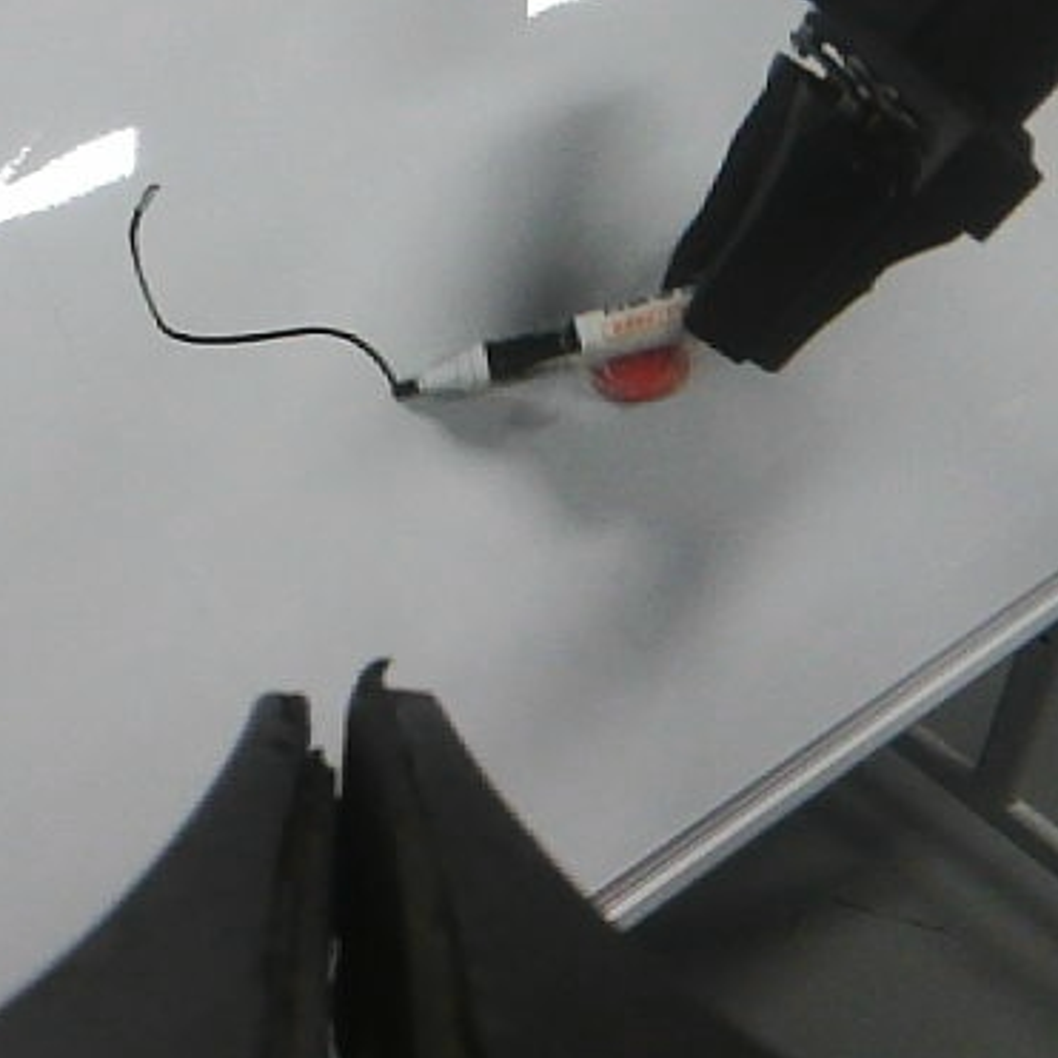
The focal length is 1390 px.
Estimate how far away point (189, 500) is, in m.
0.398
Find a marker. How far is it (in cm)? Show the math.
Pixel: (651, 323)
Edges: (398, 386), (683, 314)
Size in pixels = √((683 - 398)² + (386 - 314)²) = 294 px
True size ≈ 8.6 cm
Depth = focal length × true size / size in pixels = 1390 × 8.6 / 294 = 40.7 cm
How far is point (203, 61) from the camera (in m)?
0.395
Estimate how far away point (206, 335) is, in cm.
39.9
